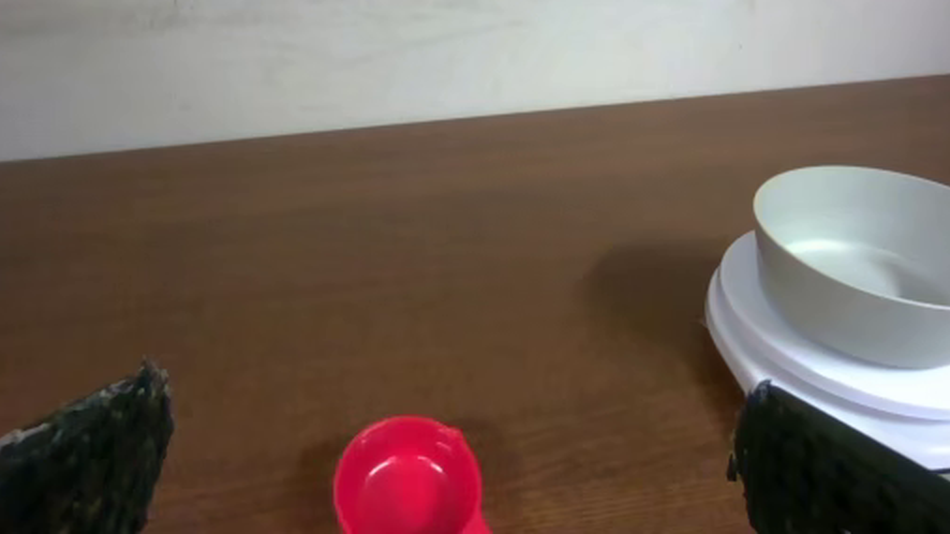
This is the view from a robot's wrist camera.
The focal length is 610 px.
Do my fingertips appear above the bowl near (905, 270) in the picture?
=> No.
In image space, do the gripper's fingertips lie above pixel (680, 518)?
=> Yes.
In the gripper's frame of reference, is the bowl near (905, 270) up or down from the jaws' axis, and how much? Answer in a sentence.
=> It's 104 mm down in the gripper's frame.
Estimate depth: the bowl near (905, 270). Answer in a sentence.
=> Its depth is about 320 mm.
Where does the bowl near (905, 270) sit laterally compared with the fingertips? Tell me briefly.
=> 235 mm to the right, more or less.
